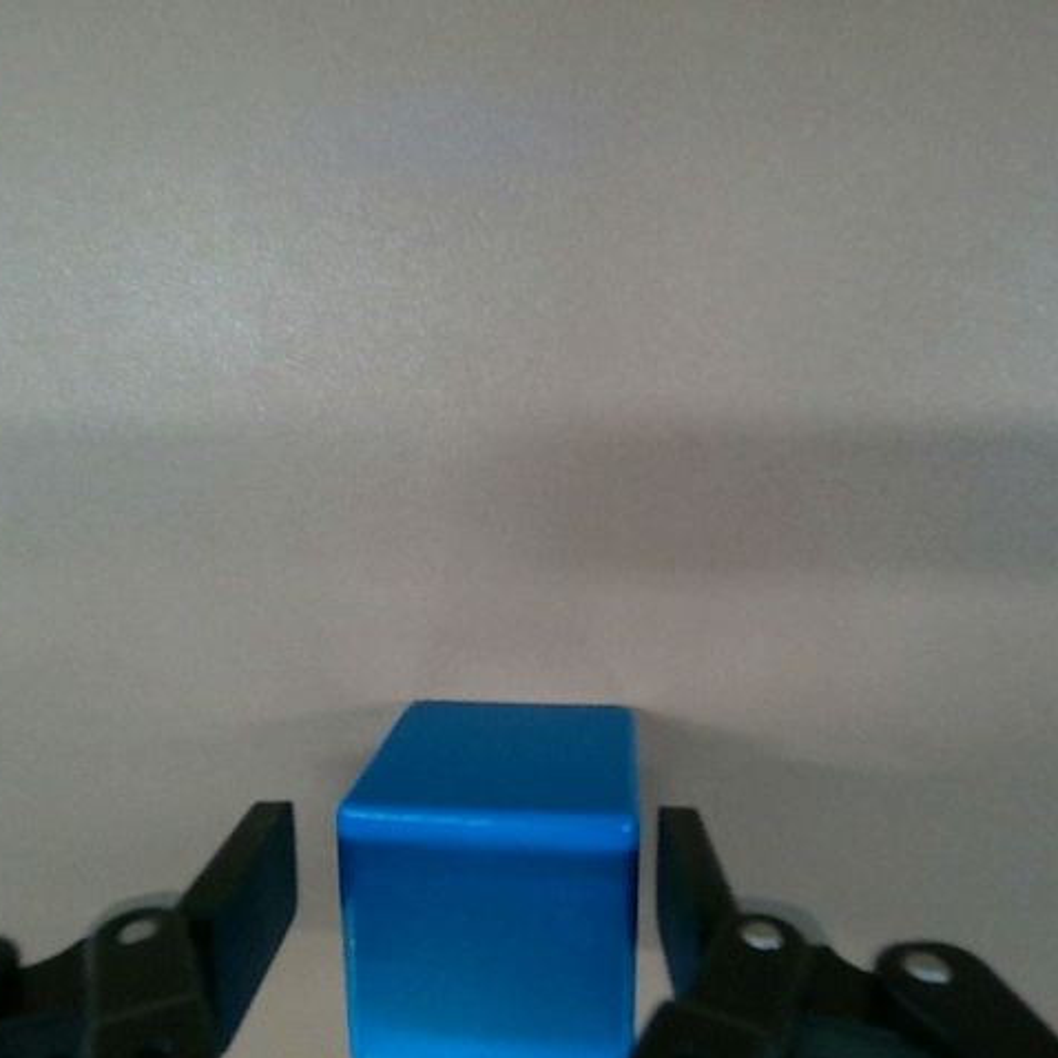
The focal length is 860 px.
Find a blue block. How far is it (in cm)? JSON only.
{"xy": [492, 824], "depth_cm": 13.6}
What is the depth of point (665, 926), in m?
0.141
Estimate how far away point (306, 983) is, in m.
0.198
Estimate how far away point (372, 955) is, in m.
0.138
